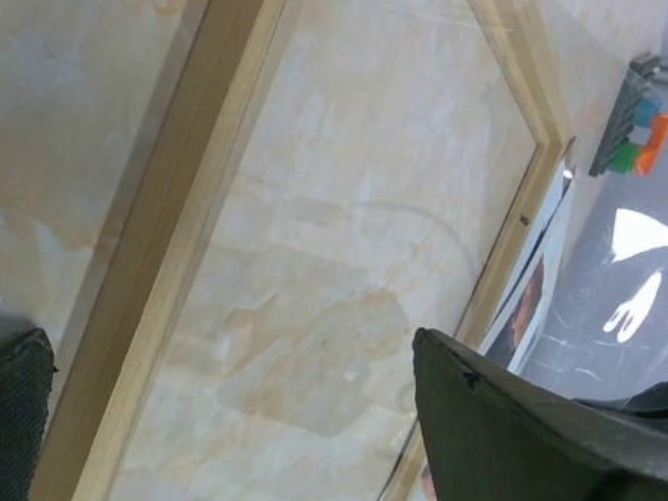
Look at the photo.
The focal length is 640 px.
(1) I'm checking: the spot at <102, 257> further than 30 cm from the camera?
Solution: No.
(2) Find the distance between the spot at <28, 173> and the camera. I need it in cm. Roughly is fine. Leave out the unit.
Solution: 12
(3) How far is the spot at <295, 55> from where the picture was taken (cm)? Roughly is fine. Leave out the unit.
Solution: 19
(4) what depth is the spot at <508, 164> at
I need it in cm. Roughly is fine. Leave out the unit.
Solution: 45
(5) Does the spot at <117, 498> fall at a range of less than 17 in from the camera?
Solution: Yes.
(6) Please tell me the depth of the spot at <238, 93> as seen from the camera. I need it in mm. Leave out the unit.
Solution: 162
